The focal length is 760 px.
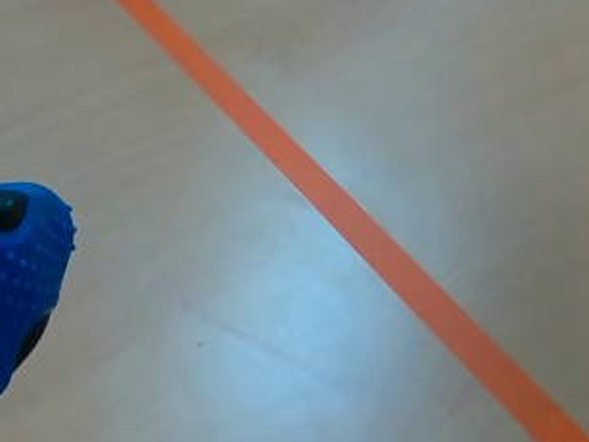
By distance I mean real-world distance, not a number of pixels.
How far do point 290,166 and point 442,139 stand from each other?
0.089 meters

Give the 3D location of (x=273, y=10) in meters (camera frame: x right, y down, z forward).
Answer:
(-0.014, -0.141, 0.499)

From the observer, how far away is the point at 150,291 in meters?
0.370

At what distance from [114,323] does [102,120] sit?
0.135 meters

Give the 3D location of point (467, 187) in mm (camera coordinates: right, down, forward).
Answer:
(94, -18, 408)

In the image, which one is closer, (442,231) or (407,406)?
(407,406)

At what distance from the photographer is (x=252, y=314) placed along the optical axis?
36.1 centimetres

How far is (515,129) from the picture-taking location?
435 millimetres

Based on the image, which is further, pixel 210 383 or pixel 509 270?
pixel 509 270

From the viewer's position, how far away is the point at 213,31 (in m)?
0.484

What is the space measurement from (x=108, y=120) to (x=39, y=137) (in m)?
0.039

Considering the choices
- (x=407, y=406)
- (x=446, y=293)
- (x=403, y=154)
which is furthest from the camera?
(x=403, y=154)

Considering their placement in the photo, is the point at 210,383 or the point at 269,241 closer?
the point at 210,383

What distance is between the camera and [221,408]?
1.096 feet

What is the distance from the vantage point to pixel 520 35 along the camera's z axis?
48.7cm

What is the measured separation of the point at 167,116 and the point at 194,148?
0.103ft

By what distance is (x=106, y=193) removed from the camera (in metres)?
0.405

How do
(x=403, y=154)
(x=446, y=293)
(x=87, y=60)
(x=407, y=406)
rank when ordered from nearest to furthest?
(x=407, y=406) < (x=446, y=293) < (x=403, y=154) < (x=87, y=60)

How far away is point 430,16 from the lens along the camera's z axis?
496 millimetres

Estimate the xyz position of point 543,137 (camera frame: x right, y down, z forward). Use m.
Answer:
(0.144, -0.048, 0.431)

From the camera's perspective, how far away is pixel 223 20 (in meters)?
0.491

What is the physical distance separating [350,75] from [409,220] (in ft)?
0.375

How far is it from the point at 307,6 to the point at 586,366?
29.0cm
